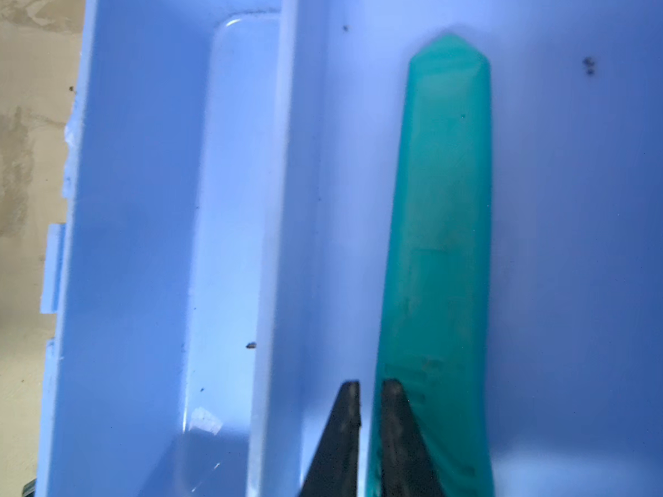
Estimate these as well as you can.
The teal handle at 434,236 within 3.6 in of the fingers' ends?
1. No
2. Yes
2
